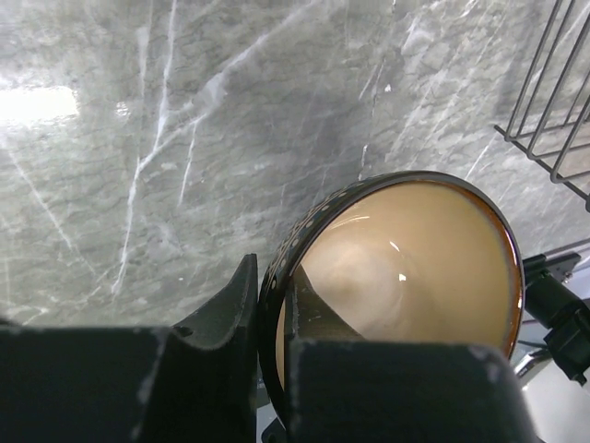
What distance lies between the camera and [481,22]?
25.0 centimetres

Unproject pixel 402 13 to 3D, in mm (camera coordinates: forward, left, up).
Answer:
(223, -68, 131)

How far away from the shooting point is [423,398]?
0.030 meters

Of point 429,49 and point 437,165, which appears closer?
point 429,49

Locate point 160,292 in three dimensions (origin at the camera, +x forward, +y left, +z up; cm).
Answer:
(28.2, 10.4, -5.3)

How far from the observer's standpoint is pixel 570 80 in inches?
12.68

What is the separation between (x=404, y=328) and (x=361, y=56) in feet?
0.550

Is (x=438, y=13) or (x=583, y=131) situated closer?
(x=438, y=13)

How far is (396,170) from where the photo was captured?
303 mm

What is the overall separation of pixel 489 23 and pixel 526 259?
0.380 m

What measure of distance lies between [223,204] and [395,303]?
0.138 meters

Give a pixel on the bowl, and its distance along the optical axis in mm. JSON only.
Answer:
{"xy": [415, 268], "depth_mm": 178}

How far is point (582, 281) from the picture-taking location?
0.668 meters

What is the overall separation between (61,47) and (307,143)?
149 millimetres

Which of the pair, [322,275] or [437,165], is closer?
[322,275]

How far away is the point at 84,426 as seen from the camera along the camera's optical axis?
2.9 centimetres

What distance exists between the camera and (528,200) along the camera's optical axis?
16.48 inches

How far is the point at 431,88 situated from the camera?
26.7 centimetres
